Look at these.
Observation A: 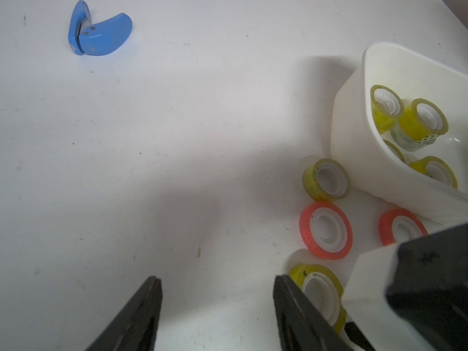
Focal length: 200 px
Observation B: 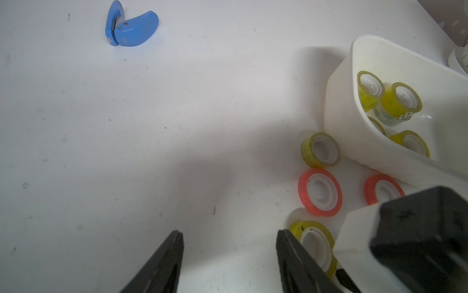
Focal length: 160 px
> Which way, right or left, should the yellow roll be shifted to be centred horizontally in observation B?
left
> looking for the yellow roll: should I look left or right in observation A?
right
